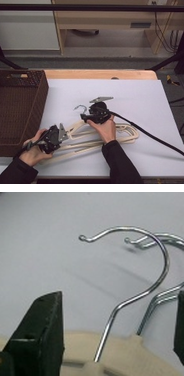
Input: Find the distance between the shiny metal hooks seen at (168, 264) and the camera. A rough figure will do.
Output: 18 centimeters.
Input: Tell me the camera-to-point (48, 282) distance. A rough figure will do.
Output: 20 centimeters.
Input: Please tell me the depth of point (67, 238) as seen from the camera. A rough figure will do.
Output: 22 centimeters.
